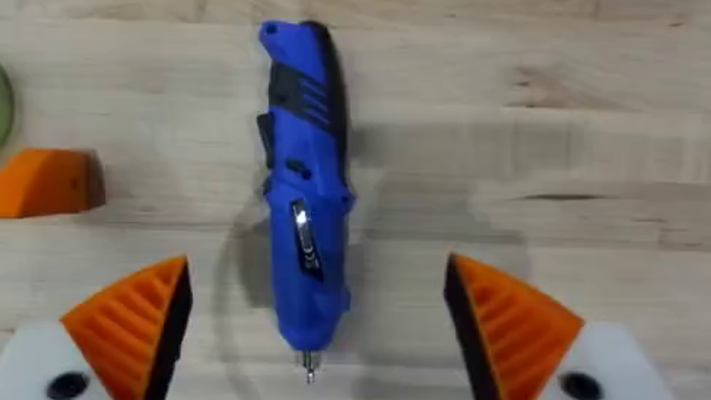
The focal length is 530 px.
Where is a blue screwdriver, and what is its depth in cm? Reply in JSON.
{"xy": [305, 120], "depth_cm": 31.6}
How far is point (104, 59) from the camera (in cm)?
35.1
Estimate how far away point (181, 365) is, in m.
0.372
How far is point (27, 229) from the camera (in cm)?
36.4
